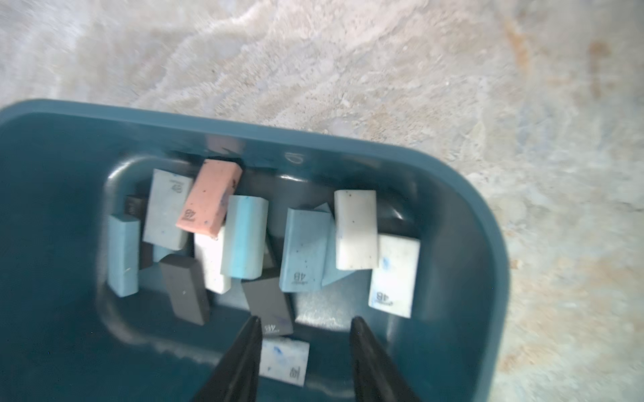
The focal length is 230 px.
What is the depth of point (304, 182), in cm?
14.8
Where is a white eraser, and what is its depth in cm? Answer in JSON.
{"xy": [283, 360], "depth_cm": 15.2}
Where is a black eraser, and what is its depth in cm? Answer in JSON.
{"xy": [268, 304], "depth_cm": 14.0}
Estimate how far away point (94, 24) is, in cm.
16.0
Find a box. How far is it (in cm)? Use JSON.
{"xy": [488, 244], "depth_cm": 8.2}
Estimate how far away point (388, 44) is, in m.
0.141
